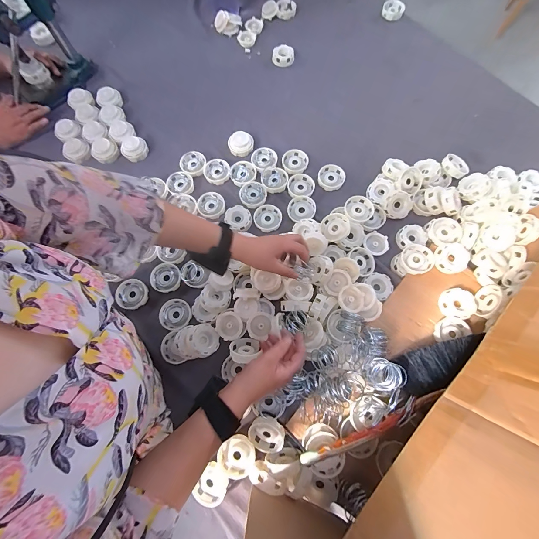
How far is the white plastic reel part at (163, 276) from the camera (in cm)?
58.8
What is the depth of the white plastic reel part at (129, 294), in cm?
57.3
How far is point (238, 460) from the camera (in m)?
0.455
